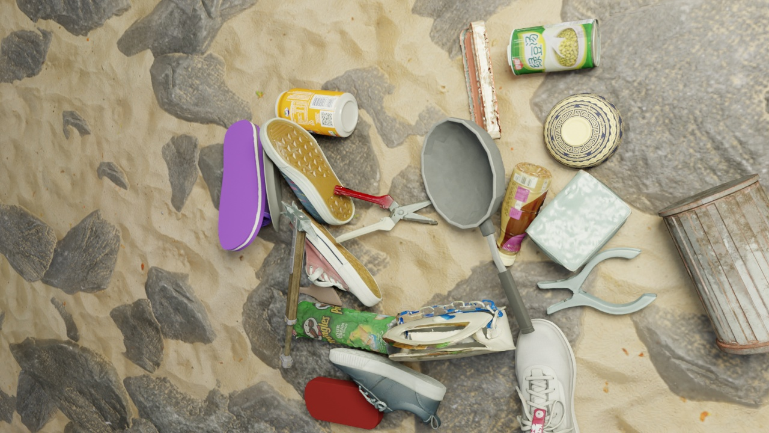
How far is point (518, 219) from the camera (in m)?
0.839
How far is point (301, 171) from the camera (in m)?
0.981
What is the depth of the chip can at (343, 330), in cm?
105.1
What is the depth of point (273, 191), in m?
1.036
